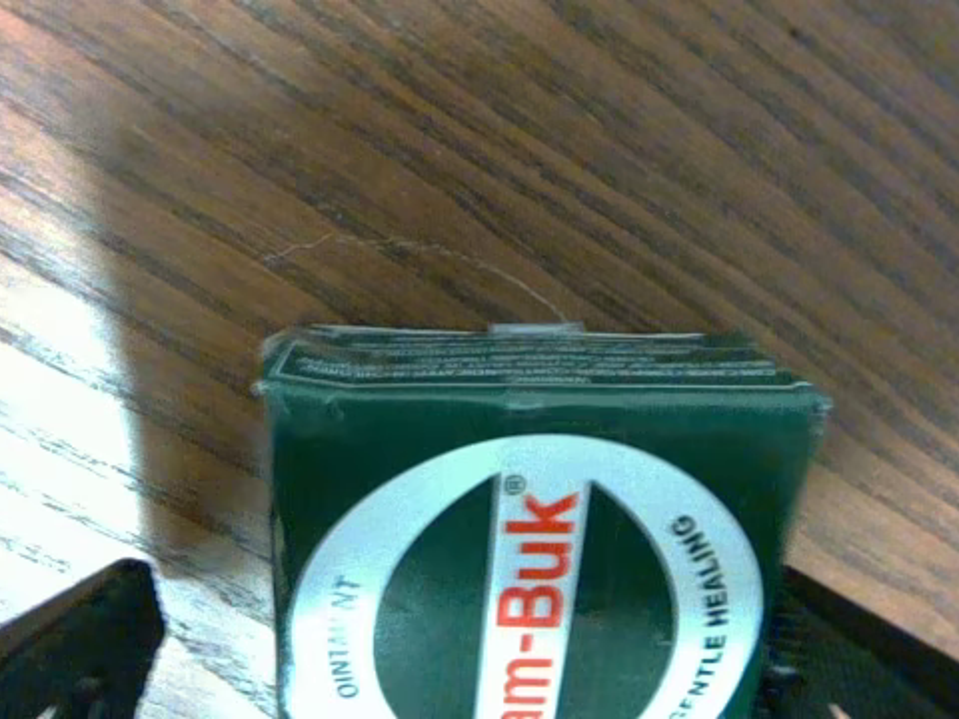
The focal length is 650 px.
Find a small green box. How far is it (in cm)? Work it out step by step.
Pixel: (536, 476)
Edge pixels: (274, 522), (790, 522)
Size in the image = 790 - 274 = 516 px
Actual size ~ 5.7 cm
Depth = focal length * actual size / size in the image = 650 * 5.7 / 516 = 7.2 cm
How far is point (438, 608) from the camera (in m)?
0.074
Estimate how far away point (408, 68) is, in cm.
7.8
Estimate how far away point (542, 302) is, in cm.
8.9
